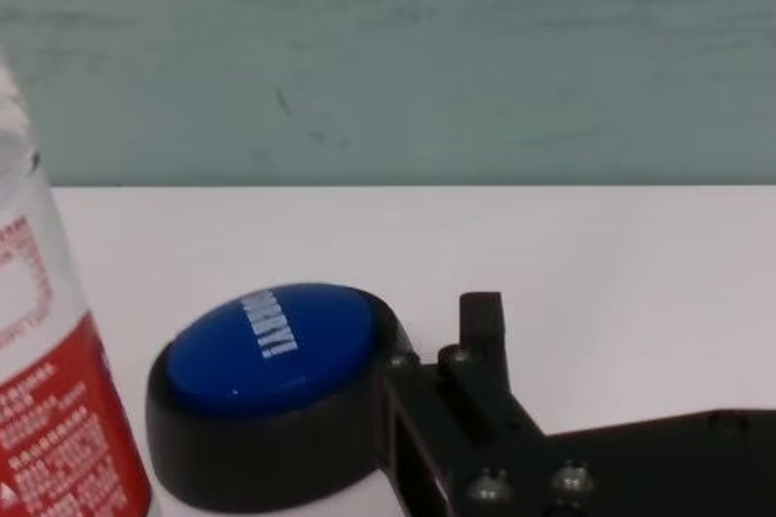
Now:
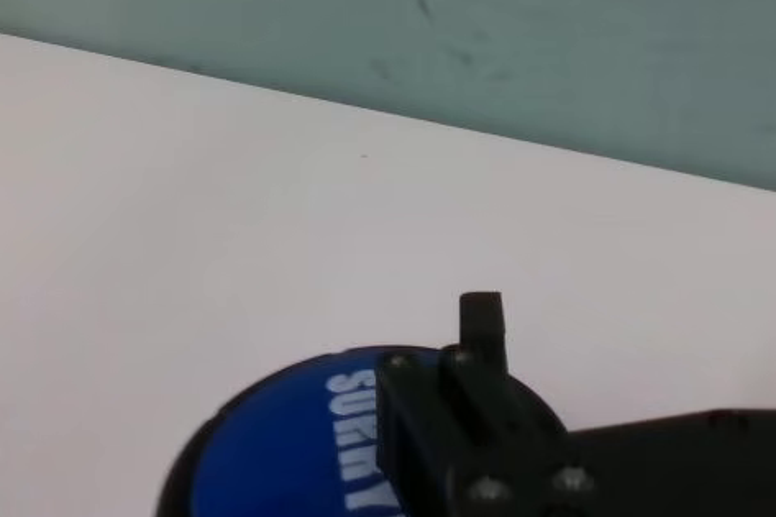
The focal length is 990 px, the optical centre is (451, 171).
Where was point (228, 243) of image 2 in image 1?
[163, 283]
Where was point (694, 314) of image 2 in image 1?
[485, 261]
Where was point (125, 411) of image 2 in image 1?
hidden
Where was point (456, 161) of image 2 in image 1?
[322, 207]
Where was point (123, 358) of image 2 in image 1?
hidden
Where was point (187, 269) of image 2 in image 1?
[136, 303]
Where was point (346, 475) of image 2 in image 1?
[255, 333]
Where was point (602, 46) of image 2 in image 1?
[409, 108]
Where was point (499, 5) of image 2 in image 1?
[335, 93]
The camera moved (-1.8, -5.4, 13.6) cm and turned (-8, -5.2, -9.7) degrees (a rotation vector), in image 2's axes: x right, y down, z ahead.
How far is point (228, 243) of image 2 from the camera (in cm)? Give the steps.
Same point in image 1: (163, 283)
Lens distortion: small
Without the rotation = (163, 283) rotated by (8, 5.2, 9.7) degrees = (256, 103)
Shift in y = 103 - 243 = -140 px
Pixels from centre = 103 - 171 = -68 px
Depth = (focal length * move down - pixels from centre * move ahead) / shift = (990 * (-5.4) - (-68) * 13.6) / (-140) = (-5346 - (-924.8)) / (-140) = -4421.2 / (-140) = 31.6 cm
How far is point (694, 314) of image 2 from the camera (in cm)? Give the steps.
Same point in image 1: (485, 261)
Lens distortion: small
Without the rotation = (485, 261) rotated by (8, 5.2, 9.7) degrees = (571, 135)
Shift in y = 135 - 314 = -179 px
Pixels from centre = 135 - 171 = -36 px
Depth = (focal length * move down - pixels from centre * move ahead) / shift = (990 * (-5.4) - (-36) * 13.6) / (-179) = (-5346 - (-489.6)) / (-179) = -4856.4 / (-179) = 27.1 cm
